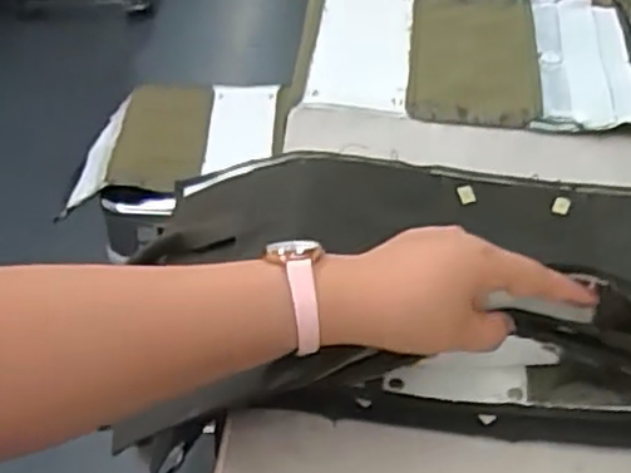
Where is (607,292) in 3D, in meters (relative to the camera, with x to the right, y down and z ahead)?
(0.166, 0.032, 0.461)

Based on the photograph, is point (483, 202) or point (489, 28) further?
point (489, 28)

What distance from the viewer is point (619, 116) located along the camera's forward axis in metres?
0.72

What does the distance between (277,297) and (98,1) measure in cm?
212.5

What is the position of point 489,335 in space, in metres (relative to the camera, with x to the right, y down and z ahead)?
(0.097, 0.055, 0.456)

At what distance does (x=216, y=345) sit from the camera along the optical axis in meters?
0.42

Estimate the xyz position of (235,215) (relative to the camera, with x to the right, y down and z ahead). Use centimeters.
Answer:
(-5.6, -1.5, 61.4)

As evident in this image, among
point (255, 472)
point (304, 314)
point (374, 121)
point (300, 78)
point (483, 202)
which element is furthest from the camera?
point (300, 78)

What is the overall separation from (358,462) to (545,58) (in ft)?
1.61

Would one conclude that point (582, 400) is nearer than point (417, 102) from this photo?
Yes

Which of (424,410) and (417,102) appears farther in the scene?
(417,102)

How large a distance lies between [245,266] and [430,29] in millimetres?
495

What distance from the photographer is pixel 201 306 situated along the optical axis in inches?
16.53

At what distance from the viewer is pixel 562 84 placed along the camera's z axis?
772 millimetres

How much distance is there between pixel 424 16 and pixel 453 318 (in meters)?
0.50

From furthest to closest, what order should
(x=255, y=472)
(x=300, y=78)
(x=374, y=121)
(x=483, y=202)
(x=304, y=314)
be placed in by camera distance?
(x=300, y=78) → (x=374, y=121) → (x=483, y=202) → (x=255, y=472) → (x=304, y=314)

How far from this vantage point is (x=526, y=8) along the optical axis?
0.89m

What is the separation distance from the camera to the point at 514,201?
0.62 metres

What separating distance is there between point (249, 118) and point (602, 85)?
2.100 ft

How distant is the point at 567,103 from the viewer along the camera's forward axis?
744 millimetres

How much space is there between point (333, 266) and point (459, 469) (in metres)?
0.15

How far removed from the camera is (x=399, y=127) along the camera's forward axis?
705 millimetres

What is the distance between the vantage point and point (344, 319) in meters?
0.43
